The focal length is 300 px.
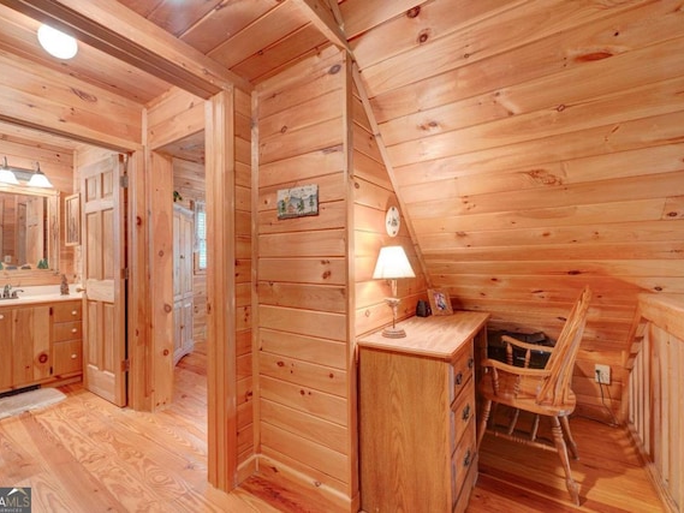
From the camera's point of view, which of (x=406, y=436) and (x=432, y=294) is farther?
(x=432, y=294)

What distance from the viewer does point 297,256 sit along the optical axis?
1589 mm

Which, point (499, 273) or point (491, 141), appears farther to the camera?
point (499, 273)

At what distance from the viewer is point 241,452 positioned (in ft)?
5.51

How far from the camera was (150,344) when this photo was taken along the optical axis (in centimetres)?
238

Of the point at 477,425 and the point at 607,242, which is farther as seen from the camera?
the point at 477,425

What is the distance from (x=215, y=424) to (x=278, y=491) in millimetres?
477

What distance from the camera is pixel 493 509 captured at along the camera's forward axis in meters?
1.48

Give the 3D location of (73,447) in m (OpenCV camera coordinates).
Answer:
(-1.72, 1.23, 1.93)

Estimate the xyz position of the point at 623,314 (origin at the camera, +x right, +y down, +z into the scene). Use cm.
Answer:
(187, 38, 203)

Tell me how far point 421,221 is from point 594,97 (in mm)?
1007

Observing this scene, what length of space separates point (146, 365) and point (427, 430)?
2.22 meters

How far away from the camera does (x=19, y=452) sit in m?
1.87

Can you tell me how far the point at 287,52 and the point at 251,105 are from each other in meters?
0.40

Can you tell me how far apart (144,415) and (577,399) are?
3366 mm

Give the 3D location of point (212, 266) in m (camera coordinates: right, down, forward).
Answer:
(-0.71, 0.05, 1.64)

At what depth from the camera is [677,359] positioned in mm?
1478

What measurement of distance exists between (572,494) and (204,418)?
2356 mm

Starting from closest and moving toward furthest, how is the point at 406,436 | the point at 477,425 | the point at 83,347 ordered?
the point at 406,436 < the point at 477,425 < the point at 83,347

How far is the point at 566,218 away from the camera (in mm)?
1651

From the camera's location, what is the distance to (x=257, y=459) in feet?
5.71

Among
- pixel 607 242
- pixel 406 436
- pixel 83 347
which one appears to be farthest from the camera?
pixel 83 347

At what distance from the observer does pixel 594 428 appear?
2169mm
